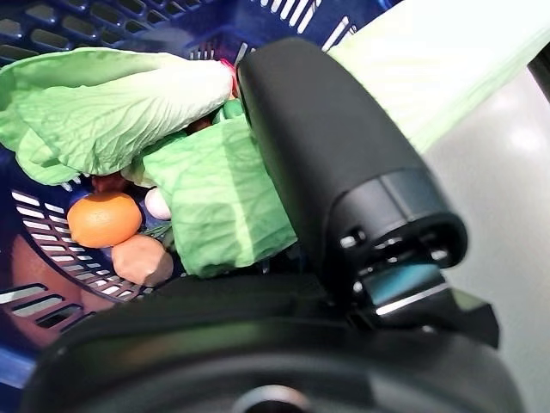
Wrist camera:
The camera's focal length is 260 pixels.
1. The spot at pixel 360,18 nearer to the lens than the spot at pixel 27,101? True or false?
False.
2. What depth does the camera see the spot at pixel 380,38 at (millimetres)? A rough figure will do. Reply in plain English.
Roughly 118 millimetres.
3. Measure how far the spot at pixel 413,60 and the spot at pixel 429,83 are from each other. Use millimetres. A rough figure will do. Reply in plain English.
Best guess: 12 millimetres.
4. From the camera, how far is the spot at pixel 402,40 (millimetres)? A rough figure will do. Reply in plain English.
Roughly 116 millimetres.
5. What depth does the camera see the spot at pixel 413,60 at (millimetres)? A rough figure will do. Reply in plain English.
About 113 millimetres.
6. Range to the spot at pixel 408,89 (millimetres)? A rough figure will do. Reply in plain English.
I'd say 111 millimetres.
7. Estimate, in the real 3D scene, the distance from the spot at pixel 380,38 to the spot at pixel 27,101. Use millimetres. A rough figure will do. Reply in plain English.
It comes to 254 millimetres.
